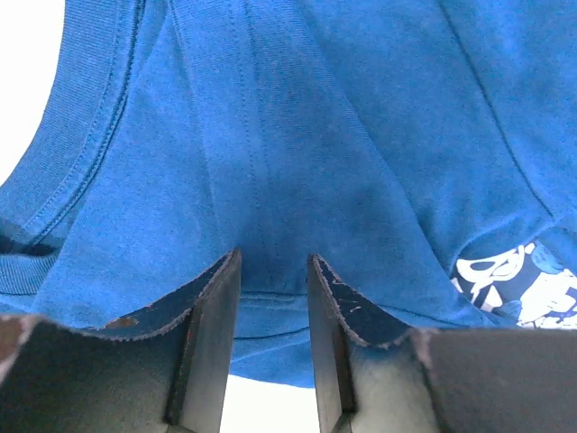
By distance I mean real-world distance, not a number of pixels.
The direct distance between point [205, 55] and point [489, 140] works out to 5in.
As for point [96, 128] and point [161, 373], the farther away is point [96, 128].
Between point [205, 55] and point [546, 215], the more distant from the lens is point [546, 215].
From the viewpoint of this photo, point [489, 140] is 6in away.
